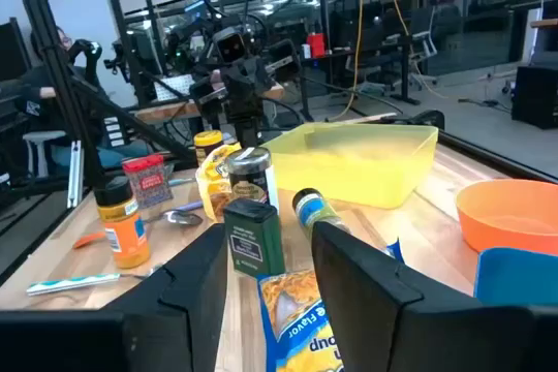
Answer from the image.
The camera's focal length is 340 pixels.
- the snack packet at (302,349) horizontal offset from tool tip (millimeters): right by 32
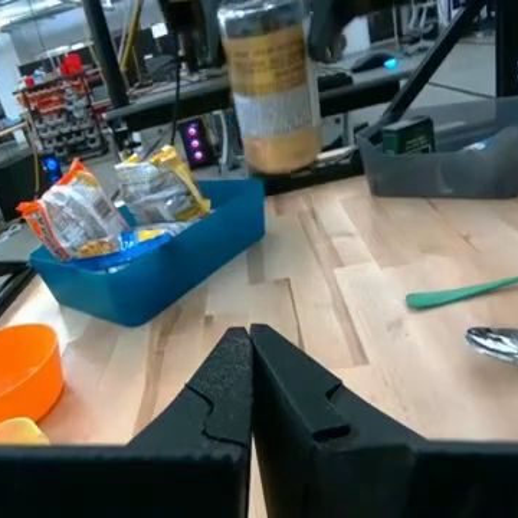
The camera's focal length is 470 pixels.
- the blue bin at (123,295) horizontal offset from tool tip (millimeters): left by 90
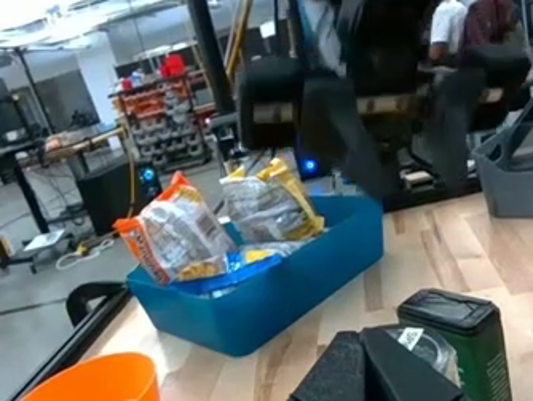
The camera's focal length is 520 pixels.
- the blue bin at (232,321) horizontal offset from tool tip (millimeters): left by 81
